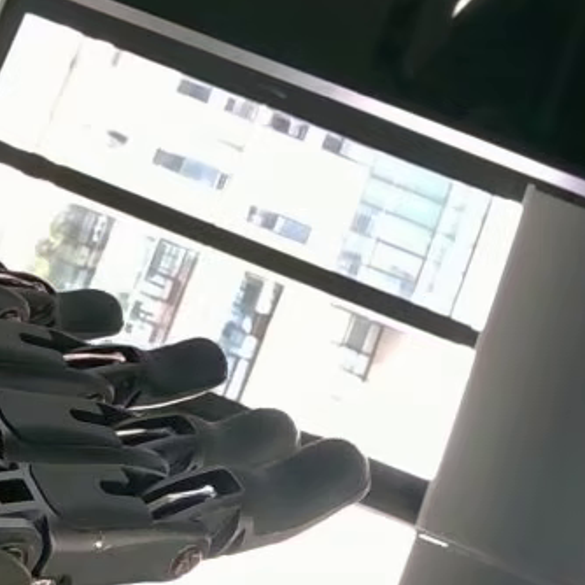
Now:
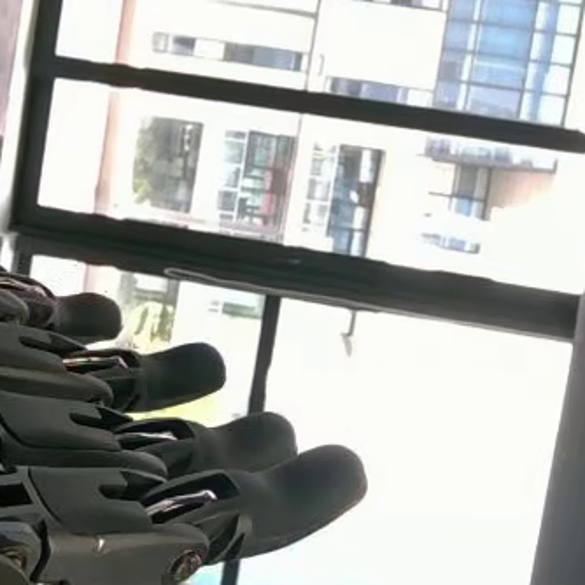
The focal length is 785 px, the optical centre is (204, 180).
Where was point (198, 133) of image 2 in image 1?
[109, 227]
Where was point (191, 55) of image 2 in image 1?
[121, 150]
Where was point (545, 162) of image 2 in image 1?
[429, 335]
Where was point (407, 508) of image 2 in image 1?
out of view
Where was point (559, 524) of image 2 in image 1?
out of view
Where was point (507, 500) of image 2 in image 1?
out of view
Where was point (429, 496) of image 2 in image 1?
out of view
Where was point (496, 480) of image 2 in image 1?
out of view
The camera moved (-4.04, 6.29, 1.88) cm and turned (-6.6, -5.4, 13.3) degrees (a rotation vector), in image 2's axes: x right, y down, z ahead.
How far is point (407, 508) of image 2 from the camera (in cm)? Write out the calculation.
Same point in image 1: out of view, so can't triangulate
Depth ≈ 226.4 cm
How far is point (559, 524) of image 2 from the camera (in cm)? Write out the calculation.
Same point in image 1: out of view, so can't triangulate
Depth ≈ 205.6 cm
